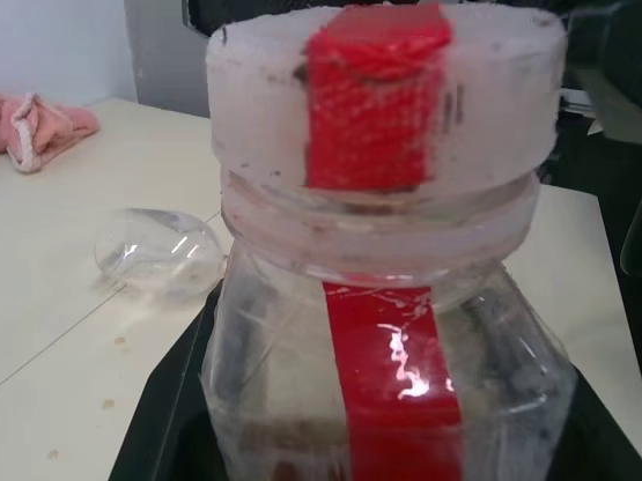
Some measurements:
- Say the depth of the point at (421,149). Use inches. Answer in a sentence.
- In camera coordinates, the point at (421,149) has a depth of 2.4 in.
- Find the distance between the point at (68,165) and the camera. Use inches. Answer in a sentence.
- From the look of it, the point at (68,165) is 20.5 in from the camera.
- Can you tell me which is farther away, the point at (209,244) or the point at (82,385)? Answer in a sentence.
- In this photo, of the point at (209,244) and the point at (82,385), the more distant one is the point at (209,244).
